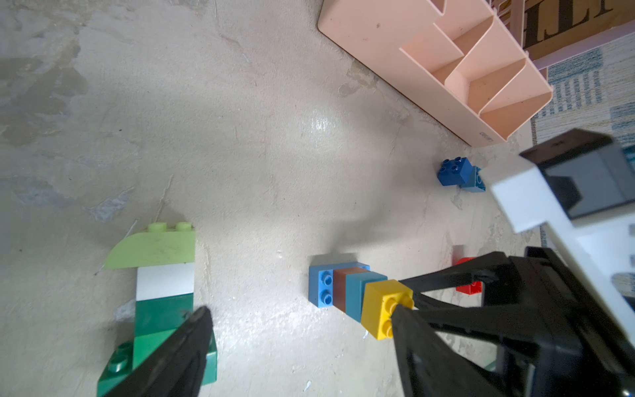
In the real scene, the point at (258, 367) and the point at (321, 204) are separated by 14.6 centimetres, point to point.
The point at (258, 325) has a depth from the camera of 19.1 centimetres.
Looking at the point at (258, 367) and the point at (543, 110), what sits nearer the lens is the point at (258, 367).
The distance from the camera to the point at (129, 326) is 15.1 centimetres.
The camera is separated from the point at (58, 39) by 14.5 centimetres.
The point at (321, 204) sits 22.9 centimetres from the camera.
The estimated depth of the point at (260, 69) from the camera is 20.9 centimetres.
